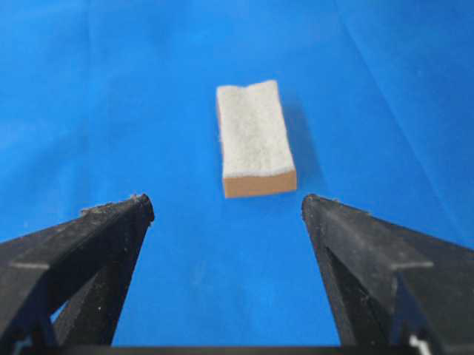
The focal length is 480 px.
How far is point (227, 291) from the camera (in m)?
0.335
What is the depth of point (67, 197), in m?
0.404
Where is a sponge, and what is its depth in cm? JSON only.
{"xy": [257, 159], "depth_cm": 37.4}
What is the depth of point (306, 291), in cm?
32.8
